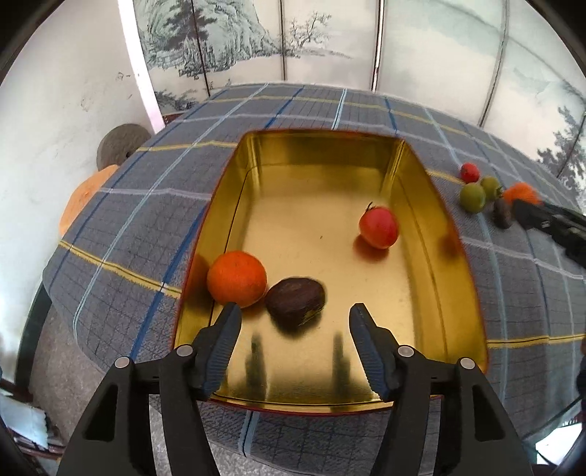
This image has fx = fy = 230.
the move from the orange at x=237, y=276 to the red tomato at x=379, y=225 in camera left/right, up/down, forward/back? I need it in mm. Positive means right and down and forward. (+101, -35, +31)
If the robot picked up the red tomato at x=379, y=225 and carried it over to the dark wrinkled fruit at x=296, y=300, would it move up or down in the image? down
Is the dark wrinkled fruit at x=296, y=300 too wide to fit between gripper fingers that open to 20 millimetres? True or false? True
